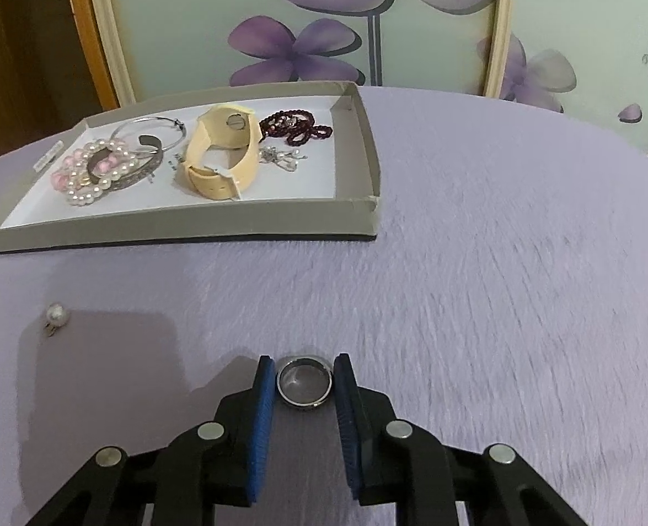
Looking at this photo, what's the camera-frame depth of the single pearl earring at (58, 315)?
139 mm from the camera.
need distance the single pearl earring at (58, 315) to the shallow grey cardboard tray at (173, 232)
I'd say 81 mm.
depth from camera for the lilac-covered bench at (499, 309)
About 149 mm from the camera.
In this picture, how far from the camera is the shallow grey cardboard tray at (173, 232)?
Looks like 172 mm.
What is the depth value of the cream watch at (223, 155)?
It's roughly 246 mm from the lens.
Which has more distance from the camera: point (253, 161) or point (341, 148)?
It's point (341, 148).
